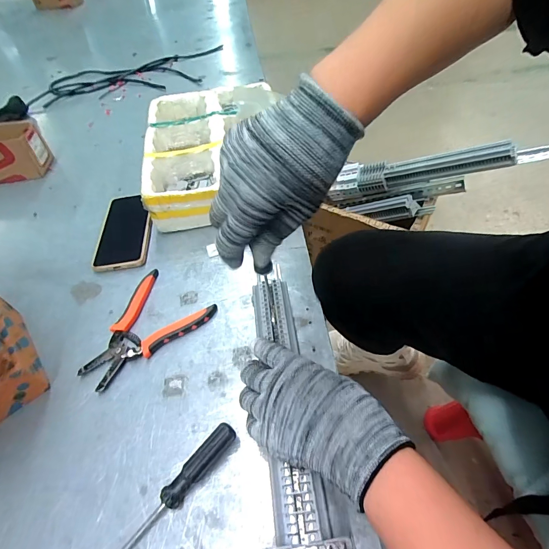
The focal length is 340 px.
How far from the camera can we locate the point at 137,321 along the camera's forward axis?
0.434 m

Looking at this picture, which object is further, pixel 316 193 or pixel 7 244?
pixel 7 244

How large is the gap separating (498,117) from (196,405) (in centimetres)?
166.1

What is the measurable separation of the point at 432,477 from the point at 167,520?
9.22 inches

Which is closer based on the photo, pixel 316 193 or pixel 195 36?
pixel 316 193

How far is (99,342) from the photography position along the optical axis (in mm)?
420

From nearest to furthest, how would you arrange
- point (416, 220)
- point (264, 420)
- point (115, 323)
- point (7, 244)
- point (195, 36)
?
point (264, 420) < point (115, 323) < point (7, 244) < point (416, 220) < point (195, 36)

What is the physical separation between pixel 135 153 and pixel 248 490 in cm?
66.6

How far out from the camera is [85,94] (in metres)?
0.932

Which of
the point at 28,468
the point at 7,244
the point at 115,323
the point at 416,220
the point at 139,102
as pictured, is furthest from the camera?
the point at 139,102

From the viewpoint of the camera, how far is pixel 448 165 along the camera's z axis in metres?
0.725

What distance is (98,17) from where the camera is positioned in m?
1.374

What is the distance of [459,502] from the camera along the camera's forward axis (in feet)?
0.686

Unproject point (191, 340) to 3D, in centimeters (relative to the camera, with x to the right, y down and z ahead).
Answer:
(-10.4, 8.2, 41.8)

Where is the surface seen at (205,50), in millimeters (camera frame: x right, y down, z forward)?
(-220, -715, 1075)

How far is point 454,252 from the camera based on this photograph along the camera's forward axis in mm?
420

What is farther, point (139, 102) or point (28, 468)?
point (139, 102)

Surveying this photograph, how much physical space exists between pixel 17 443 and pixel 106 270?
23.3cm

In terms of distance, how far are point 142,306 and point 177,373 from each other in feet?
0.367

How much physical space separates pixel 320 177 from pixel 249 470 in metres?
0.277

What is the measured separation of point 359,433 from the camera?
242mm

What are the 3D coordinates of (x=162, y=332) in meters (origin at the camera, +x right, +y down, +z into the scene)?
(-0.137, 0.071, 0.412)

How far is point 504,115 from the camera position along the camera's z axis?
4.599ft
